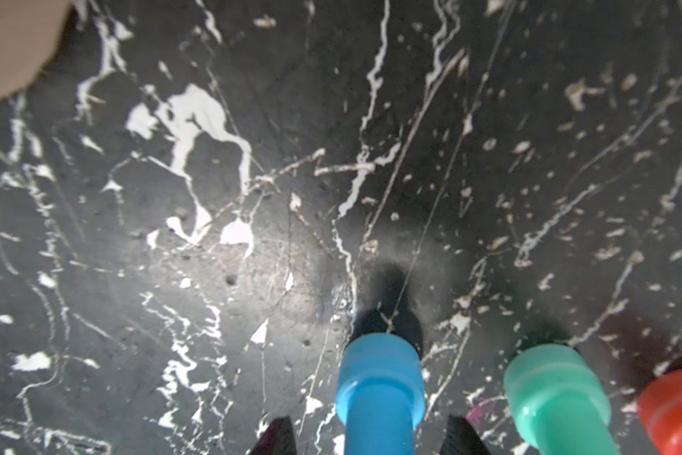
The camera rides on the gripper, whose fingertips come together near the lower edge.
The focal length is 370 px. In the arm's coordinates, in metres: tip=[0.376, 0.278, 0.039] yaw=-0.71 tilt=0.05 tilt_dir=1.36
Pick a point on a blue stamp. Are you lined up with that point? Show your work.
Blue stamp: at (376, 435)
Spot straight below the gripper: (374, 437)
Gap right in the image ≈ 0.000 m
Gap up in the image ≈ 0.006 m
Image right, in the arm's axes = (cos(yaw), sin(yaw)) = (cos(-0.71), sin(-0.71)) = (0.758, -0.652)
Image up, in the arm's axes = (-sin(yaw), cos(yaw)) = (0.652, 0.758)
Move = gap right * image right + gap up * image up = 0.000 * (0.758, -0.652) + 0.006 * (0.652, 0.758) = (0.004, 0.005) m
New position = tip + move = (0.376, 0.278) + (0.004, 0.005) = (0.380, 0.283) m
Length of the move = sqrt(0.004^2 + 0.005^2) = 0.006 m
Lined up (within 0.02 m)? 0.006 < 0.02, so yes
